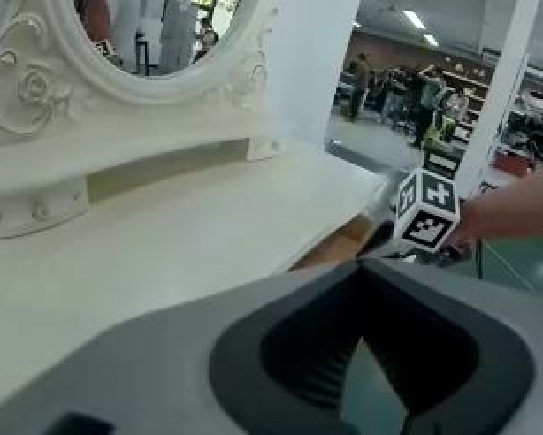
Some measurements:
Between the point at <333, 257> and the point at <402, 91>, which is at greater depth?
As for the point at <333, 257> and the point at <402, 91>, the farther away is the point at <402, 91>.
what's the real distance the point at <333, 257> to the point at <402, 91>
Report lengths in metres.
In the real scene, the point at <333, 257> and the point at <402, 91> are separated by 4.54 m, point to point.
How much deeper does the point at <503, 250> sit in the image than the point at <197, 232> (metres)?
The range offset of the point at <503, 250> beyond the point at <197, 232> is 1.31 m.
What depth would a depth sensor at the camera report for the point at <490, 18> (metres)?
The camera depth at the point at <490, 18> is 2.16 m.
Please report the distance between the lens and the point at <538, 103>. Report lengths in metres.
The point at <538, 103> has a depth from the camera of 1.67 m.
The point at <175, 124> is less than 0.4 m from camera, true? Return a boolean.
false
